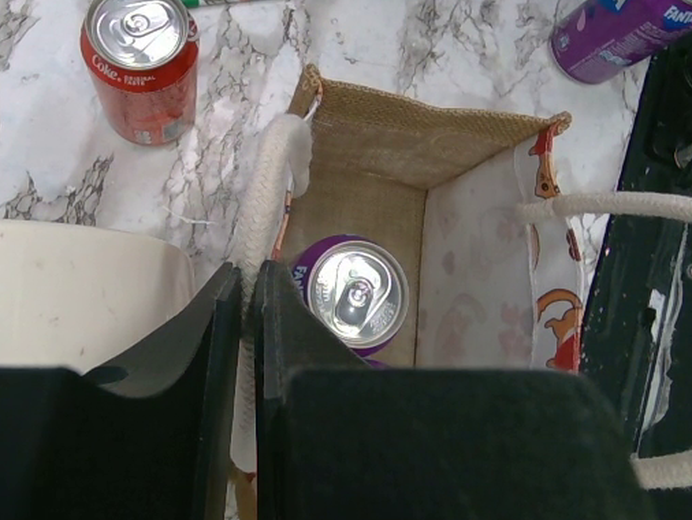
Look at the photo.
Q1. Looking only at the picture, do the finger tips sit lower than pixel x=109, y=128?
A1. yes

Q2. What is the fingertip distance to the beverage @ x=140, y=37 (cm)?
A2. 18.5

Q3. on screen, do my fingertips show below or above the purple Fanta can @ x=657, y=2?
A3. below

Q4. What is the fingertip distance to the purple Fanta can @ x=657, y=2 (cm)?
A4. 37.4

